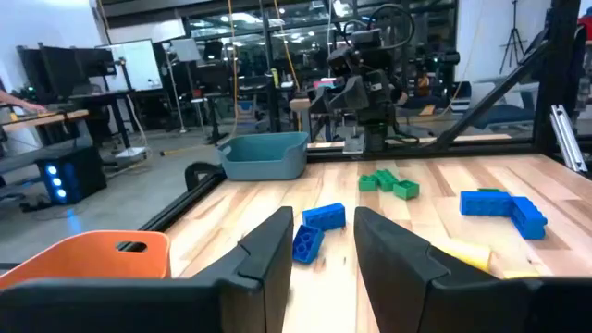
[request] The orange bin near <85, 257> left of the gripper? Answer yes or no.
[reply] yes
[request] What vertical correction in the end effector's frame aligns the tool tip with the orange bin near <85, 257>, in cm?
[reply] The gripper's vertical error to the orange bin near <85, 257>, expressed in its own frame, is 16.7 centimeters down.
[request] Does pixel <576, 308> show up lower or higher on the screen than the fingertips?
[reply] Pixel <576, 308> is lower in the shot.
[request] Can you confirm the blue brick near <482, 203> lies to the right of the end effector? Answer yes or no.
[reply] yes
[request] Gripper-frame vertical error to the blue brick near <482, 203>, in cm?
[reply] For the arm to point straight at the blue brick near <482, 203>, its up/down shift in the end effector's frame is 14.6 centimeters down.
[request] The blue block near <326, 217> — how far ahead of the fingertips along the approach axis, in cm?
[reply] Roughly 30.3 centimeters ahead of the tips.
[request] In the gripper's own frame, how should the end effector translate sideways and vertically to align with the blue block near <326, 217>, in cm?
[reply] It's 3.0 centimeters to the right and 16.7 centimeters down in the gripper's frame.
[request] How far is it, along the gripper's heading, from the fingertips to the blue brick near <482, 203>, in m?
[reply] 0.310 meters along the approach axis.
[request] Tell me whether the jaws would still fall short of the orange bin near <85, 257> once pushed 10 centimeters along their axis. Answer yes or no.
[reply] yes
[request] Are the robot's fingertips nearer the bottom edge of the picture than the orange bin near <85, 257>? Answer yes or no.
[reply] No.
